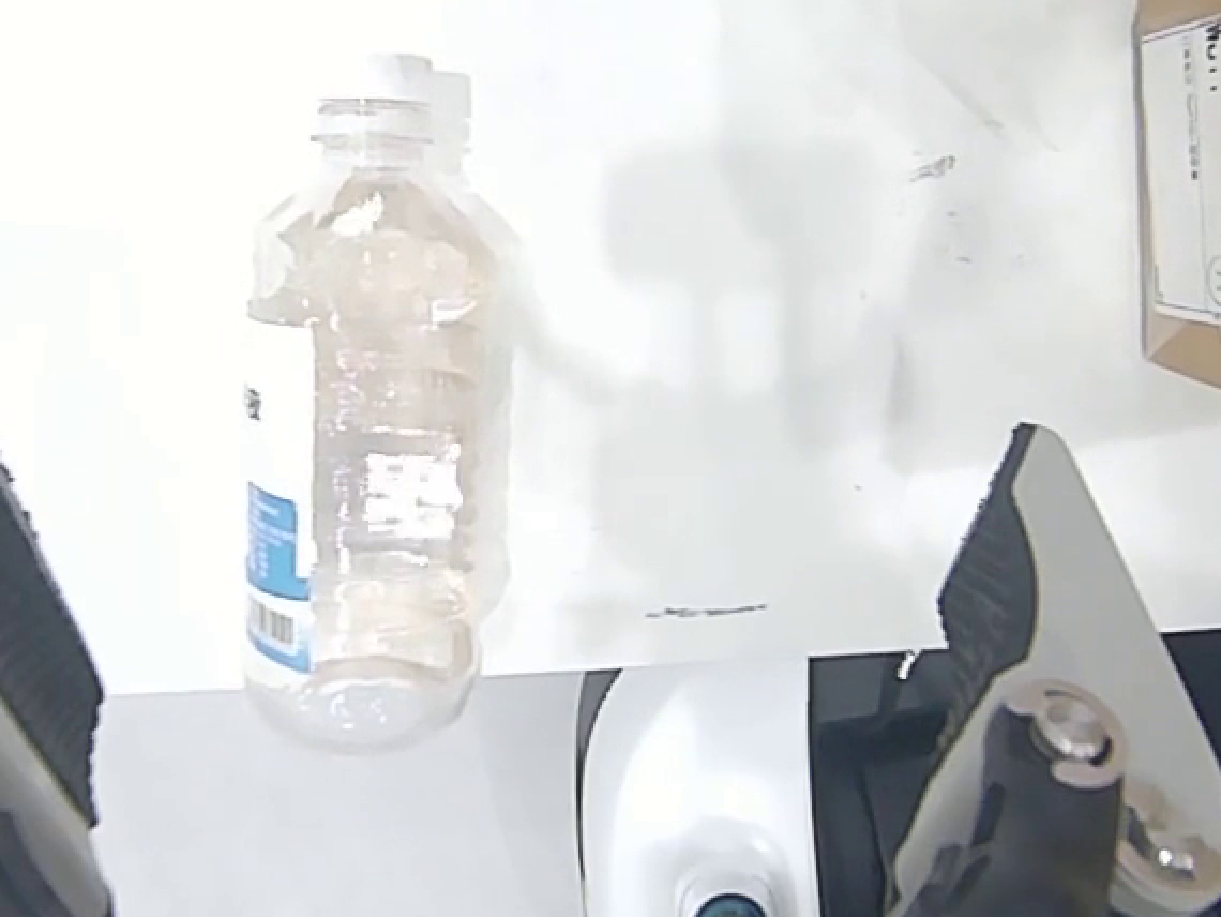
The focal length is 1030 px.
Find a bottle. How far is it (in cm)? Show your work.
Pixel: (373, 386)
Edge pixels: (372, 61), (372, 748)
Span in the image = 748 - 61 = 687 px
Actual span ~ 18.8 cm
Depth = focal length * actual span / span in the image = 1030 * 18.8 / 687 = 28.2 cm
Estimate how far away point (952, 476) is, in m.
0.304
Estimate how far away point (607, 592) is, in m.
0.317
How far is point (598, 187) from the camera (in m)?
0.294
